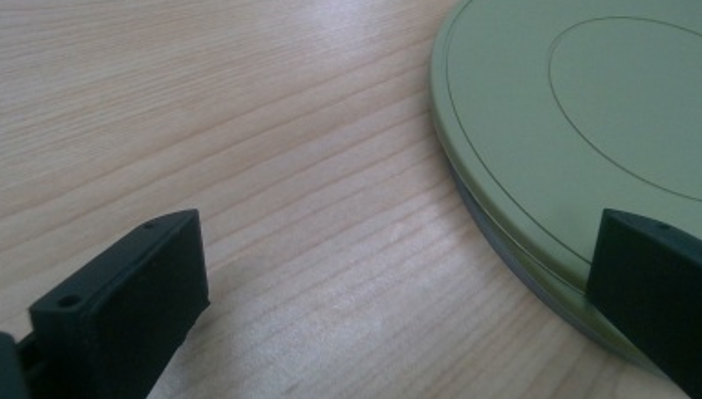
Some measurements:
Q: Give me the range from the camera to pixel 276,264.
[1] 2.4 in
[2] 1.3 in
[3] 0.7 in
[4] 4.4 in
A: 4
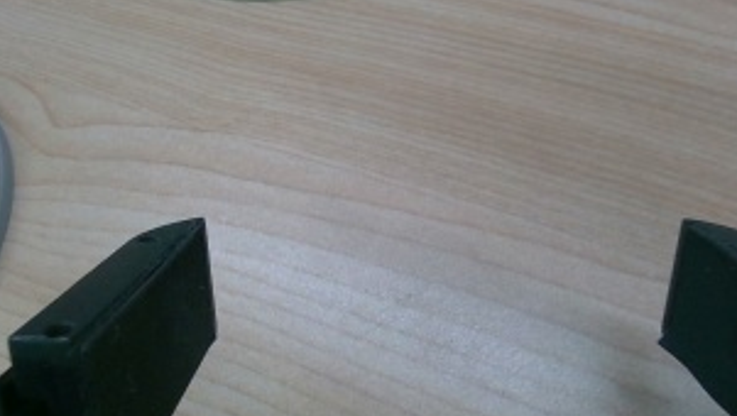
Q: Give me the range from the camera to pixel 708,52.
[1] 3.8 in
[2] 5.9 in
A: 2
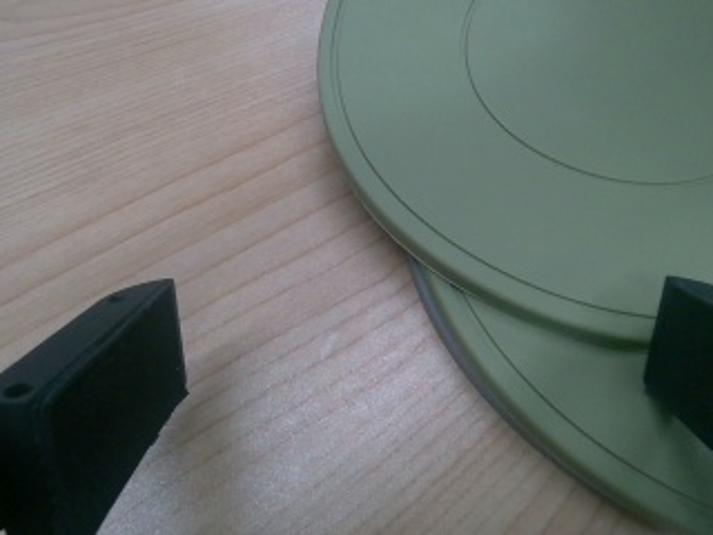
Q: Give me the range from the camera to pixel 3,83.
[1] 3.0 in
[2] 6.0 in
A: 2
